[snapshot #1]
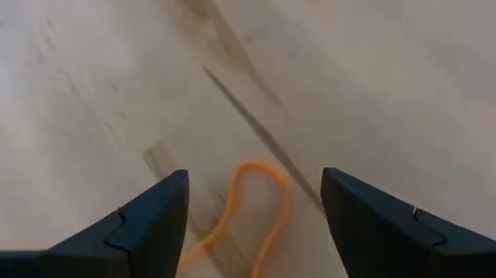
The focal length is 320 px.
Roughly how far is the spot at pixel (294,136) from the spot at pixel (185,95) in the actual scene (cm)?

5.0 cm or so.

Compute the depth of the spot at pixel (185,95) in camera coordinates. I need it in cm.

13.6 cm.

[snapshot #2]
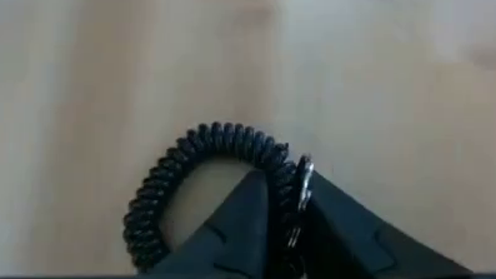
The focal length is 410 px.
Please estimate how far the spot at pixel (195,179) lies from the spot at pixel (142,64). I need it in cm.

I'd say 4.2 cm.

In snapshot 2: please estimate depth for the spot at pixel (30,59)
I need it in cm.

The spot at pixel (30,59) sits about 13.3 cm away.

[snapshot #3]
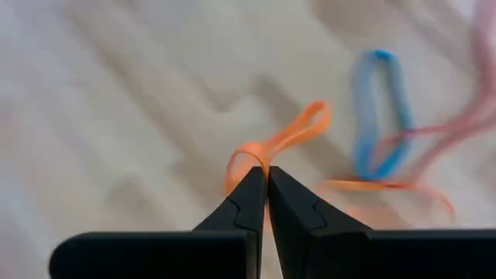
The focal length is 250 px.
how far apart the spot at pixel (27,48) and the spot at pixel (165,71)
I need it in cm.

Close to 12.3 cm.

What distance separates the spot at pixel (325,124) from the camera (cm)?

The camera is 16.0 cm from the spot at pixel (325,124).

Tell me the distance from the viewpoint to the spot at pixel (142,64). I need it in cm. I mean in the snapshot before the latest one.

I'd estimate 12.5 cm.

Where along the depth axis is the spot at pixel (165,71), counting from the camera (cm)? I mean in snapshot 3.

About 17.9 cm from the camera.

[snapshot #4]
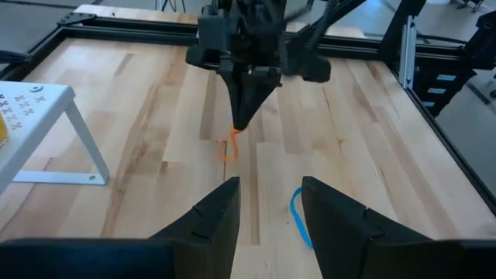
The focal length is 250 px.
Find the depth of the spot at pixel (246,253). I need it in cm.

Around 27.3 cm.

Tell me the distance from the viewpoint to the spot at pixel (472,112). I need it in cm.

I'd estimate 196.3 cm.

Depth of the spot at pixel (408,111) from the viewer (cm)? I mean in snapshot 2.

Estimated at 10.6 cm.

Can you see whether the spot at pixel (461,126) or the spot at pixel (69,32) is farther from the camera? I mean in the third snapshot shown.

That's the spot at pixel (69,32).

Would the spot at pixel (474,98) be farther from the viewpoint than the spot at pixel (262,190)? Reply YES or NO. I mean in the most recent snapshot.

YES

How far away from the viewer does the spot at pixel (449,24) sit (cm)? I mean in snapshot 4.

Close to 292.9 cm.

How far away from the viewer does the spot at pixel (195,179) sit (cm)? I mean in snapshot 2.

Approximately 10.7 cm.

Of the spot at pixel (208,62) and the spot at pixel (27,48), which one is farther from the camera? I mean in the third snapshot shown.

The spot at pixel (27,48).

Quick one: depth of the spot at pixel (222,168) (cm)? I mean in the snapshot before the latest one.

It's roughly 17.8 cm from the lens.

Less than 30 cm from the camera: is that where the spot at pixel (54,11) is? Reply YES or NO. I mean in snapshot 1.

YES

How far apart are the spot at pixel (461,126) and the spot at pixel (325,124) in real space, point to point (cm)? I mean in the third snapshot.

It comes to 7.6 cm.

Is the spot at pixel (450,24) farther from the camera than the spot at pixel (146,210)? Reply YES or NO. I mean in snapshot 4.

YES

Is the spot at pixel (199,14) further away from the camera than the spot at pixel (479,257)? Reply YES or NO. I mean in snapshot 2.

YES

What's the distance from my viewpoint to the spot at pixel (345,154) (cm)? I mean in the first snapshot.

It's roughly 12.0 cm from the lens.

